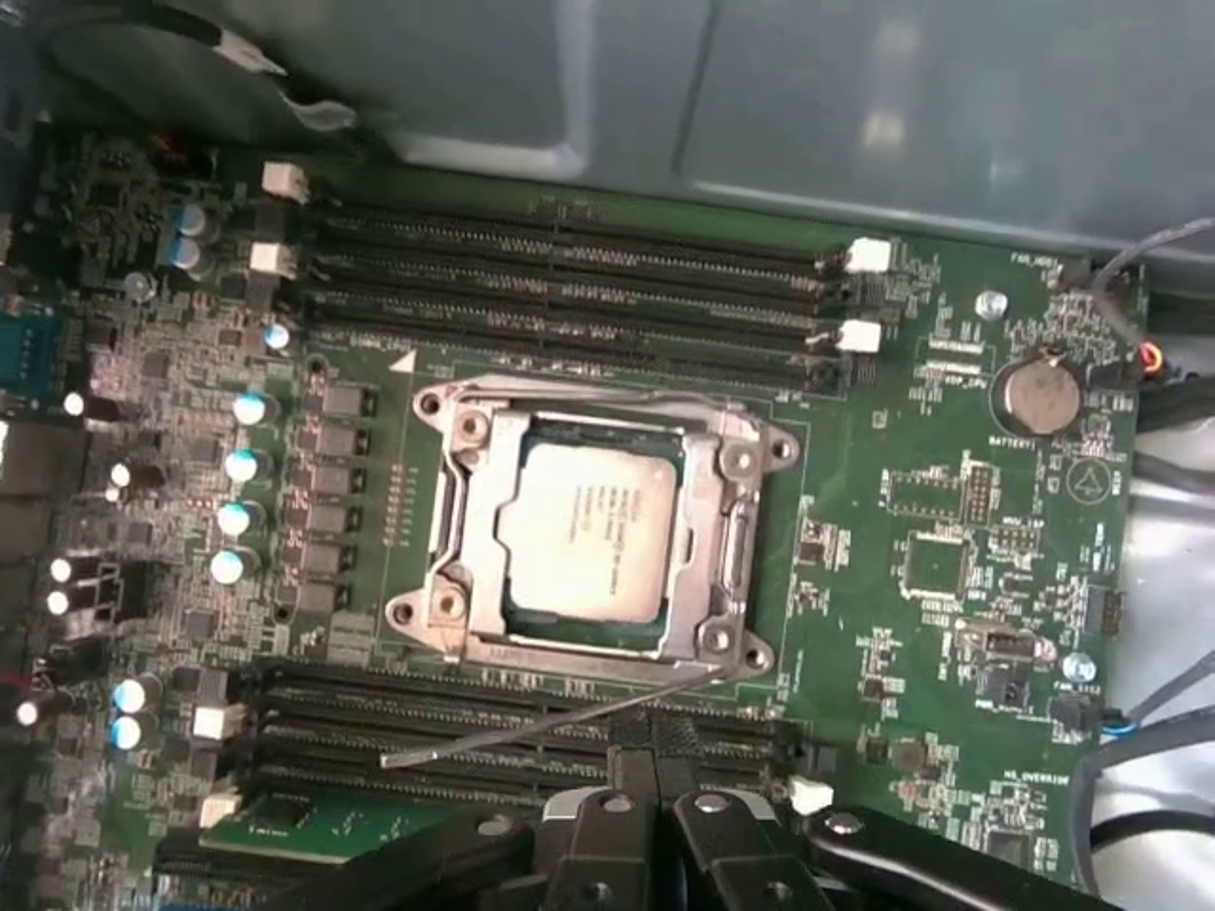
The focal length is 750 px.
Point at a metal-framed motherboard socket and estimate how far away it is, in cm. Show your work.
Pixel: (731, 551)
Edges: (434, 513), (752, 553)
Span in pixels = √((752 - 434)² + (553 - 513)²) = 321 px
True span ≈ 8.5 cm
Depth = focal length × true span / span in pixels = 750 × 8.5 / 321 = 19.9 cm
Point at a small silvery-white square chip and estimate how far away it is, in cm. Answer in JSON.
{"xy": [585, 522], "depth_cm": 19.5}
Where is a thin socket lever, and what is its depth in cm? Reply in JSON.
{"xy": [553, 722], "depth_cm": 19.9}
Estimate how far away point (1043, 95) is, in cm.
13.9
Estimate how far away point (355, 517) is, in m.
0.202
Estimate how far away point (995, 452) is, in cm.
20.6
